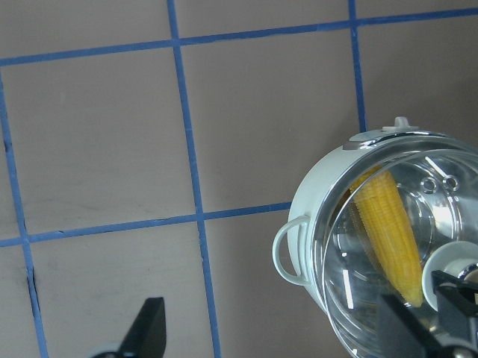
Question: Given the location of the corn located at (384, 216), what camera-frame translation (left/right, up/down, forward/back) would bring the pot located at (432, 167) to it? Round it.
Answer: 7 centimetres to the left, 6 centimetres down and 3 centimetres back.

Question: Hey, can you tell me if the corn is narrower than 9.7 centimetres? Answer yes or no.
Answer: Yes.

